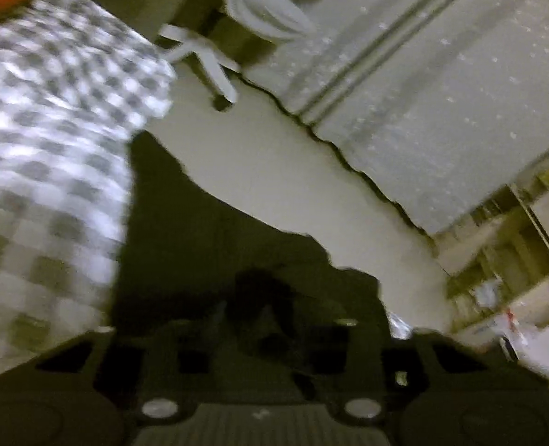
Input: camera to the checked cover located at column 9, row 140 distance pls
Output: About 16.9 cm.
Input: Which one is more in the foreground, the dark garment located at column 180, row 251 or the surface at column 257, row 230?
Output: The dark garment located at column 180, row 251.
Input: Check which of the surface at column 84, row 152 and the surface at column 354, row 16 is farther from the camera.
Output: The surface at column 354, row 16.
